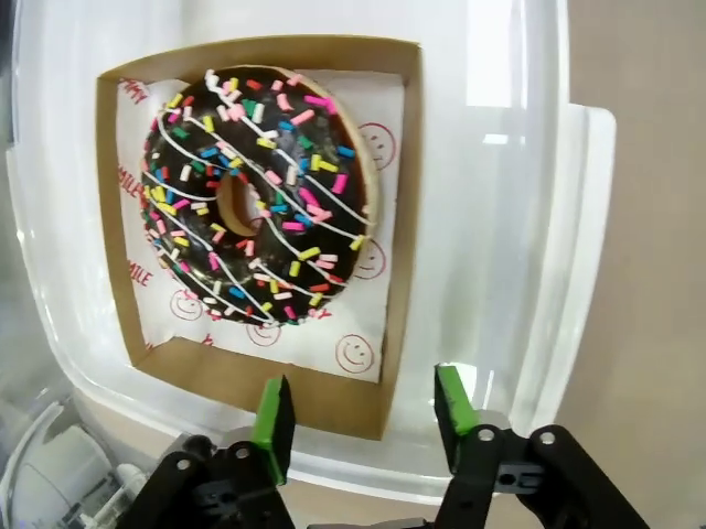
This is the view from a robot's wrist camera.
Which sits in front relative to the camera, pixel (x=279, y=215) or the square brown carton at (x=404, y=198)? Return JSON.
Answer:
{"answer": "pixel (x=279, y=215)"}
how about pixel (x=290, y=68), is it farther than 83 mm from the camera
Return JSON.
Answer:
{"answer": true}
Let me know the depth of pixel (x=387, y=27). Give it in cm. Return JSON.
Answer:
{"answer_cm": 12.4}
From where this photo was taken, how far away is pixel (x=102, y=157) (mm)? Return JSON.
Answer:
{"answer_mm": 143}
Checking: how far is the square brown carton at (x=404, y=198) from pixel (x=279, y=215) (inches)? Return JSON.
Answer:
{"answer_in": 1.8}
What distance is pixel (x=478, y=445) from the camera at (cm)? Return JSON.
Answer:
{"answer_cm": 9.6}
